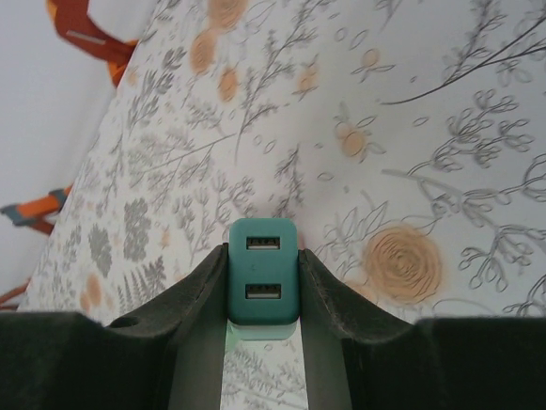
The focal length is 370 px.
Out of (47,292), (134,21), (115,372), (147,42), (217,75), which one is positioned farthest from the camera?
(47,292)

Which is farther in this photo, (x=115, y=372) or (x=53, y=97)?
(x=53, y=97)

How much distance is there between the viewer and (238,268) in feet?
0.39

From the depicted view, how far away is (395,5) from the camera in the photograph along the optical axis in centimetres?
17.4

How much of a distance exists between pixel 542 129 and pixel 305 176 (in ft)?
0.37

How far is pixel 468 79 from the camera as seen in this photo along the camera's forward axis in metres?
0.15

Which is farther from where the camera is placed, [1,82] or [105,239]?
[105,239]

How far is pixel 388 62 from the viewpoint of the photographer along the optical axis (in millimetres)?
178

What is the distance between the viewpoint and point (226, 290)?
97mm

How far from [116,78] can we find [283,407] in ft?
1.31

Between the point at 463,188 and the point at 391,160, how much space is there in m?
0.04

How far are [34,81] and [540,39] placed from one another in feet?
1.30

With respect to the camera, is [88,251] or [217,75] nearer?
[217,75]

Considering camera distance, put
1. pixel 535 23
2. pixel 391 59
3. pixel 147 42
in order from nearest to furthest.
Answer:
pixel 535 23
pixel 391 59
pixel 147 42

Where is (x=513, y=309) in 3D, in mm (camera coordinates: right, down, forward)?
(98, 43, 150)

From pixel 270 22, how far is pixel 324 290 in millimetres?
187

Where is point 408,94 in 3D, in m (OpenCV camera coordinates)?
(0.063, -0.051, 0.173)

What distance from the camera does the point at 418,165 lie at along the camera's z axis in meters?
0.17

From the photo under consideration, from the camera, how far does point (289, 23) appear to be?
0.21m

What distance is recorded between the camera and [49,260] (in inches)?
21.53

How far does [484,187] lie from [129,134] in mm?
307

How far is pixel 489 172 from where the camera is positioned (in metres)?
0.15

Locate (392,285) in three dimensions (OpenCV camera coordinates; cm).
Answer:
(6.0, 4.0, 18.5)
